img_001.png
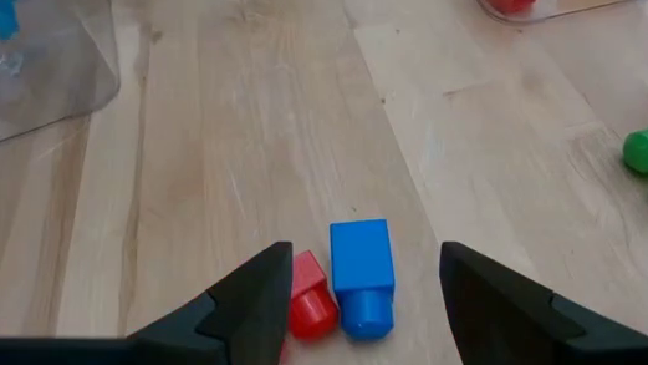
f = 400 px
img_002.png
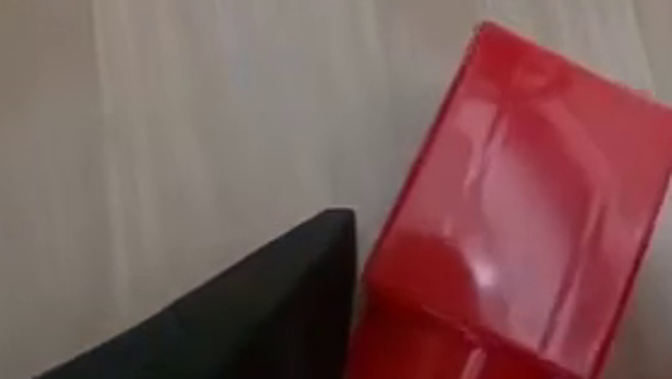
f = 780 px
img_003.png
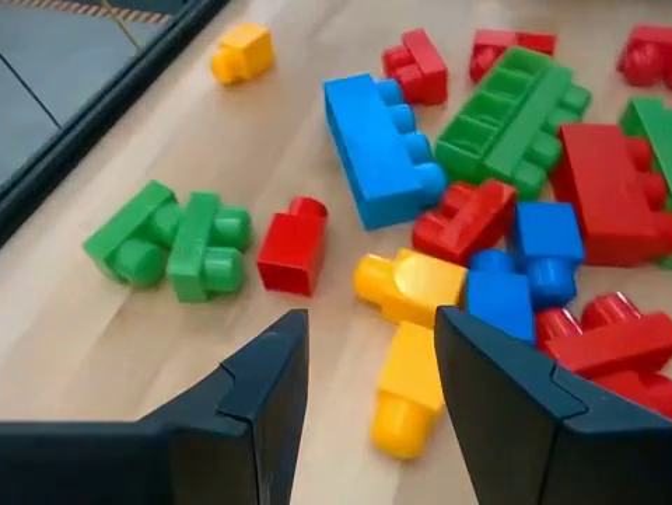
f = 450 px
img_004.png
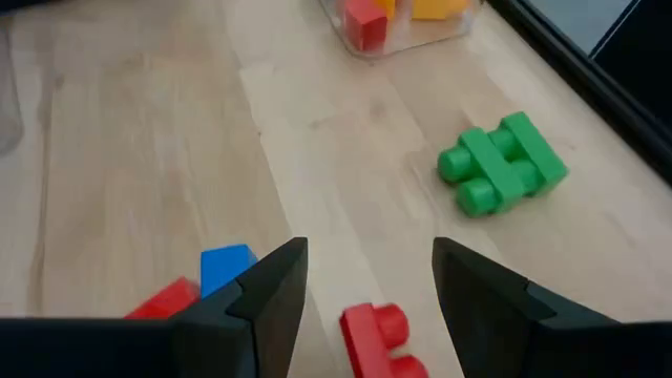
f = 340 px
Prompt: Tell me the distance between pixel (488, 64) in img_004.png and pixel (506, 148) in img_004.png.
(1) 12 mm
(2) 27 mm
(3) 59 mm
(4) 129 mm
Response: 4

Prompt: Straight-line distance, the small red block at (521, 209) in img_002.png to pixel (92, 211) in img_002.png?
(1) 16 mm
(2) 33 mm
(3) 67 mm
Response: 3

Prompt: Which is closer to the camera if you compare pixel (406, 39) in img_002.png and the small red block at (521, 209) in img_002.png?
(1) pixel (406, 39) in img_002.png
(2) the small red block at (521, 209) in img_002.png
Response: 2

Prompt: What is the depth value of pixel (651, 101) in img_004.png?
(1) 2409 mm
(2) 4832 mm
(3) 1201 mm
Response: 3

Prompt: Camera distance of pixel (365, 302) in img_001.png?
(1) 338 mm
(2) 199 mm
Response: 2

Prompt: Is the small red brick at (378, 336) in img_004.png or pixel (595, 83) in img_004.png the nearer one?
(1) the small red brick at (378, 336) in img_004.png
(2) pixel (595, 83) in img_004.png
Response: 1

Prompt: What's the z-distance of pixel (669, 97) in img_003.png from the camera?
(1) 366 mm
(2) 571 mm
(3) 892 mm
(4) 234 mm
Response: 1

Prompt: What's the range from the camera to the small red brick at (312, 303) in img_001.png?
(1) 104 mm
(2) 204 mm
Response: 2

